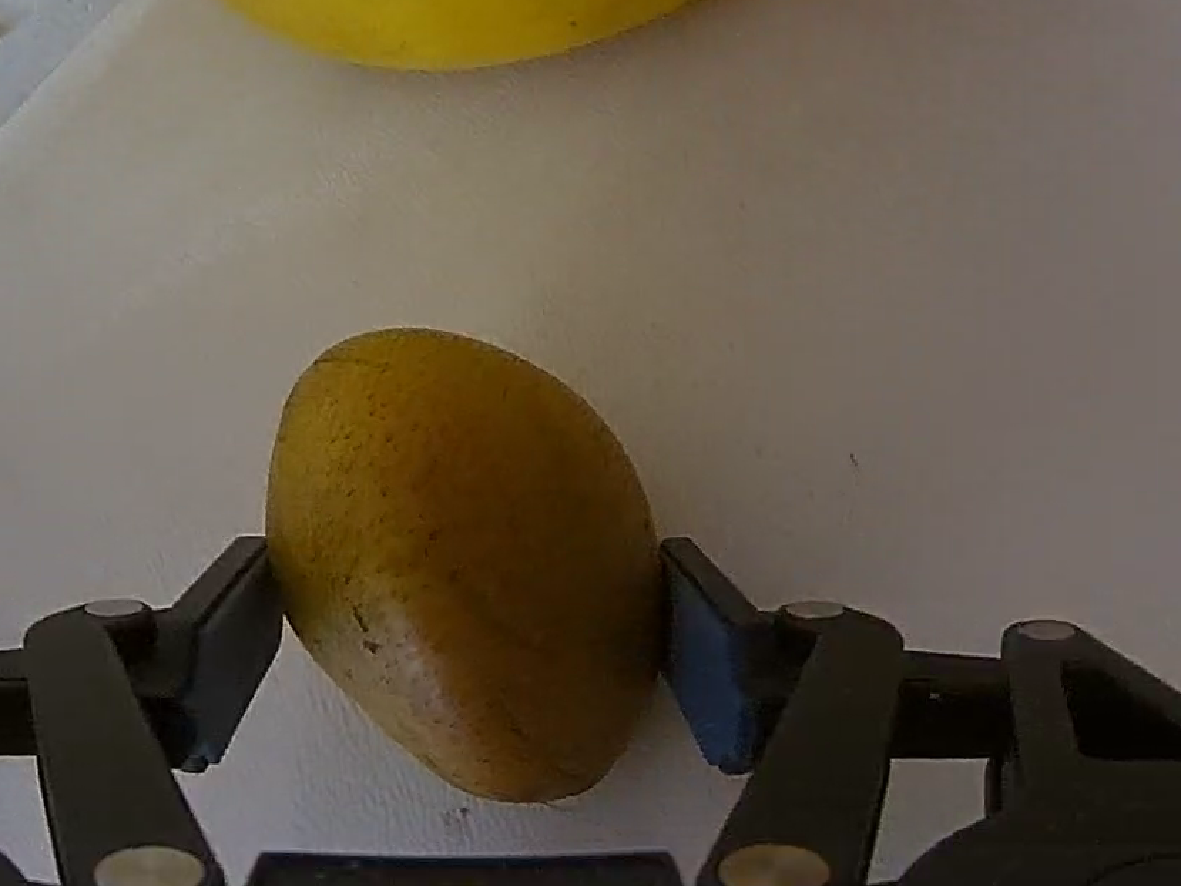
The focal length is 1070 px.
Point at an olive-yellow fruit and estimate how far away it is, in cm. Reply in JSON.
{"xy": [463, 547], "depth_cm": 11.5}
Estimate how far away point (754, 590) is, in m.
0.158
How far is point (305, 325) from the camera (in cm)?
21.4
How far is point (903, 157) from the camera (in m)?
0.188
